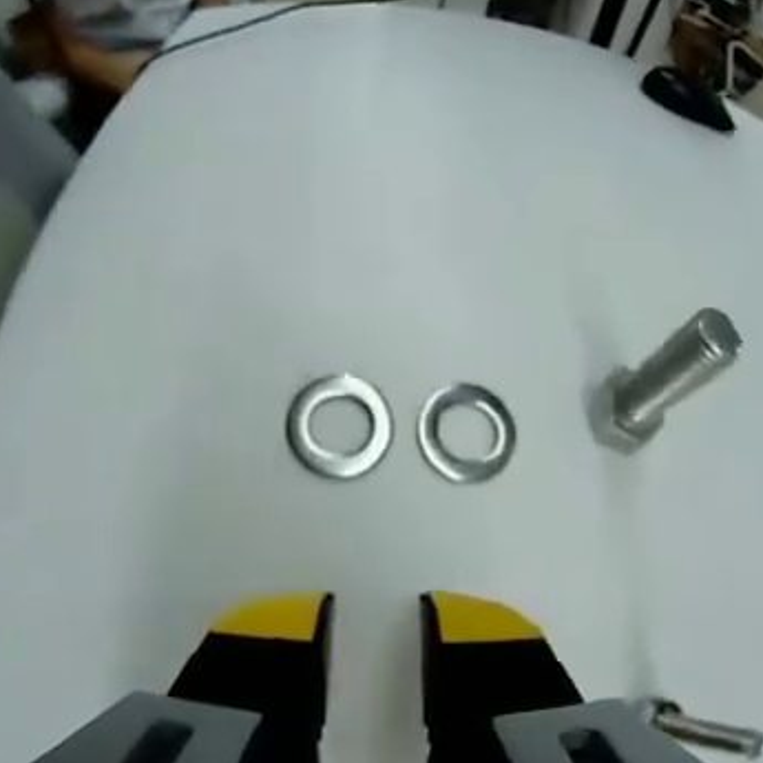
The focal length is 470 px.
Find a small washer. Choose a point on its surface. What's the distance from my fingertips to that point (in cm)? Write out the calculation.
Where the fingertips would meet: pixel (374, 602), depth ≈ 12.5 cm
Small washer: pixel (341, 388), depth ≈ 16.5 cm
Forward = object depth − fingertip depth = 16.5 − 12.5 = 4.0 cm
Right of the fingertips ≈ -1.1 cm
Down from the fingertips ≈ -6.2 cm
Straight-line distance = √(forward² + right² + down²) = √(4.0² + (-1.1)² + (-6.2)²) = 7.5 cm
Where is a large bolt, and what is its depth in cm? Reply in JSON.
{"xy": [626, 410], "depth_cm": 14.7}
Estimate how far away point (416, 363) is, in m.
0.171
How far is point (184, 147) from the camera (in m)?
0.223
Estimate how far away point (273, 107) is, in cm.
24.0
